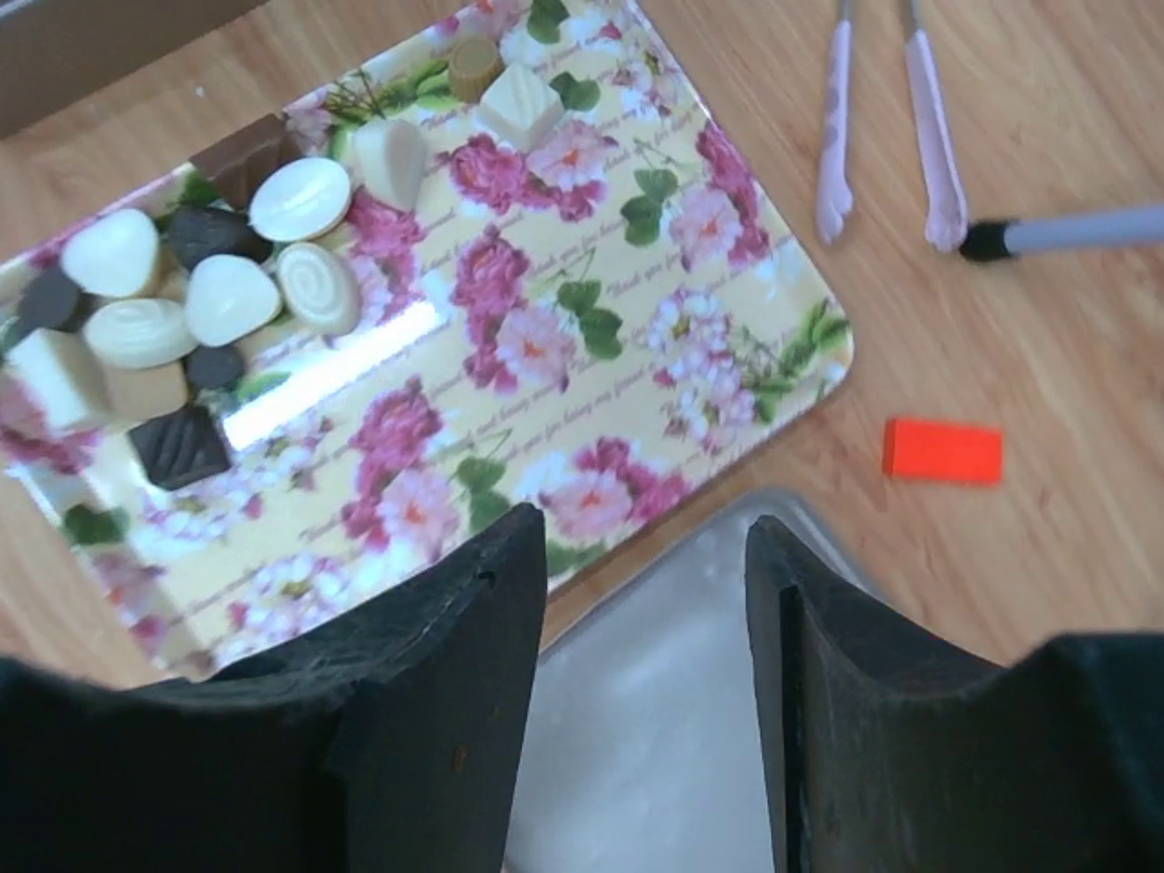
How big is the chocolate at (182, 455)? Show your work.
Physical size ≈ 2.7 cm
Edges: (167, 415), (193, 483)
Size in pixels = √((193 − 167)² + (483 − 415)²) = 73 px
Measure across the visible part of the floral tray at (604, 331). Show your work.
Physical size ≈ 29.7 cm
Edges: (69, 541), (745, 166)
Size in pixels = √((745 − 69)² + (541 − 166)²) = 773 px
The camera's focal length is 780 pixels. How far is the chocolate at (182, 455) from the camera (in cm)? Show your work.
Depth = focal length × physical size ÷ size in pixels = 780 × 2.7 ÷ 73 = 28.8 cm
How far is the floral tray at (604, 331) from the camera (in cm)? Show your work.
Depth = focal length × physical size ÷ size in pixels = 780 × 29.7 ÷ 773 = 30.0 cm
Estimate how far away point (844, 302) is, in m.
0.348
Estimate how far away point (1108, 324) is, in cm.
36.7
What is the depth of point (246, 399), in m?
0.303
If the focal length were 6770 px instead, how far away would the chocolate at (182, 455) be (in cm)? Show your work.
Depth = focal length × physical size ÷ size in pixels = 6770 × 2.7 ÷ 73 = 250.4 cm
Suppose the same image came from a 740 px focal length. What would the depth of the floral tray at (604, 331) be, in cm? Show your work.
Depth = focal length × physical size ÷ size in pixels = 740 × 29.7 ÷ 773 = 28.4 cm
